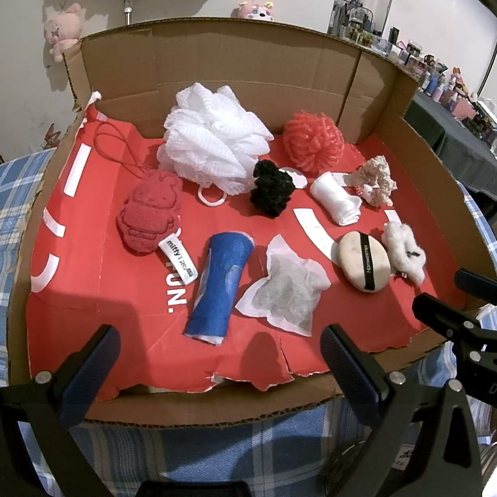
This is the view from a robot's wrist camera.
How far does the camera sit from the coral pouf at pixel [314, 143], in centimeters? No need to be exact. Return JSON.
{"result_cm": 19}
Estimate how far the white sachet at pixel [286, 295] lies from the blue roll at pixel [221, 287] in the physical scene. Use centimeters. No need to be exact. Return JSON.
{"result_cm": 4}
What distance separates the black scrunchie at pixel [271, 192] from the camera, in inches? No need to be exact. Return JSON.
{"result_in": 7}
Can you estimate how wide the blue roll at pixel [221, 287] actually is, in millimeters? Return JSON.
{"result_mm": 24}
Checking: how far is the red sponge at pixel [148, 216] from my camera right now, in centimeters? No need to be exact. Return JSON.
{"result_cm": 16}
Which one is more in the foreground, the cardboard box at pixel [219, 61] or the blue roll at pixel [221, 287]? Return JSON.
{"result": "blue roll"}
